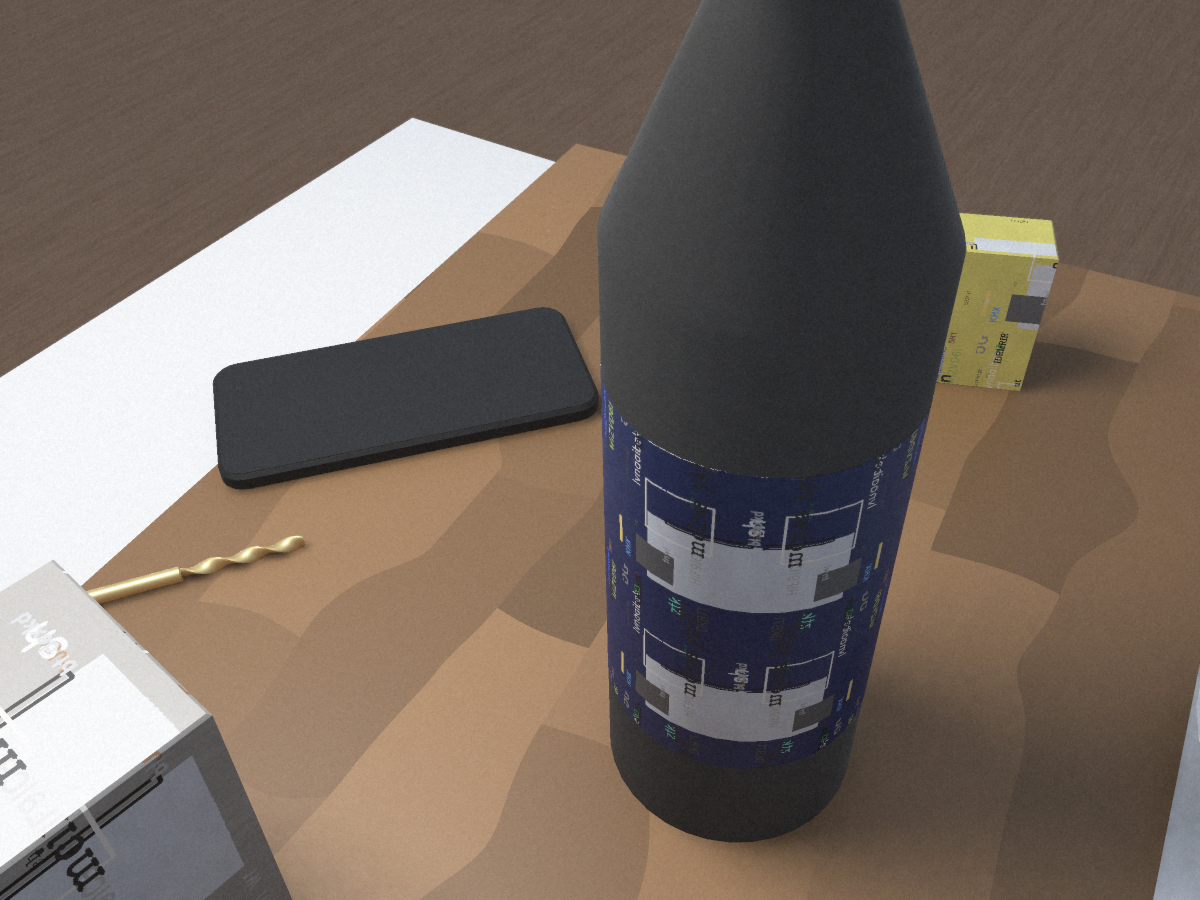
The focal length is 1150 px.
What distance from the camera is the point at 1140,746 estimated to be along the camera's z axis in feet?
1.181

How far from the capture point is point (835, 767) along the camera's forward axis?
33.3cm

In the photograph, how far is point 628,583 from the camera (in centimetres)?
28.7

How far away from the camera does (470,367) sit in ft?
1.615

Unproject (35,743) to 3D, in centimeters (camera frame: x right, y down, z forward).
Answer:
(-11.4, 5.9, 23.2)

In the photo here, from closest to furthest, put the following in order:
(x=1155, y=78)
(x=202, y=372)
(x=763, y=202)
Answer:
(x=763, y=202) < (x=202, y=372) < (x=1155, y=78)

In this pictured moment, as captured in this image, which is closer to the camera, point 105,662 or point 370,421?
point 105,662

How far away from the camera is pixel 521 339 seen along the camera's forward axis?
506 mm

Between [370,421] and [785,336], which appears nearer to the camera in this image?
[785,336]

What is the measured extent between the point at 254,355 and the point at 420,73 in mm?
2070

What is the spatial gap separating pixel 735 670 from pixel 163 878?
138mm

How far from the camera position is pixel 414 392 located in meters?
0.481

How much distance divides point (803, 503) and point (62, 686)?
161mm

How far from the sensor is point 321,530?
0.435m

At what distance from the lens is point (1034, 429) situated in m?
0.468

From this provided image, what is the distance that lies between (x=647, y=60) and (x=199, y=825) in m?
2.393

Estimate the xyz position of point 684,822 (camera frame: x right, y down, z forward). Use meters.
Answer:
(0.025, 0.109, 0.338)
